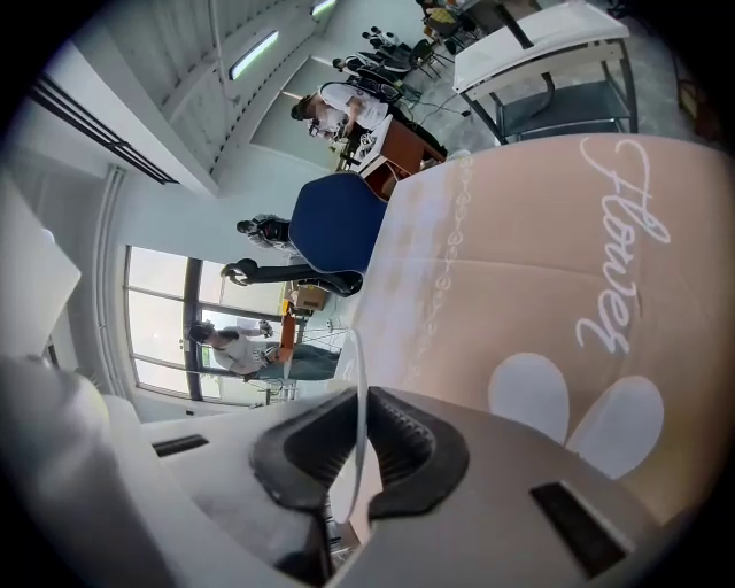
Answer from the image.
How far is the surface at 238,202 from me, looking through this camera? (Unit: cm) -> I'd estimate 239.7 cm.
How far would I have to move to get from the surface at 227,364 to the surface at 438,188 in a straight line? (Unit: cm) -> roughly 175.2 cm
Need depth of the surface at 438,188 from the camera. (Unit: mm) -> 191 mm.
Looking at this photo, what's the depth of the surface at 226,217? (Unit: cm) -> 237.6 cm from the camera.
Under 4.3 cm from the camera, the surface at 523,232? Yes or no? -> No
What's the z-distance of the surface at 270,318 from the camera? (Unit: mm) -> The depth is 3345 mm.
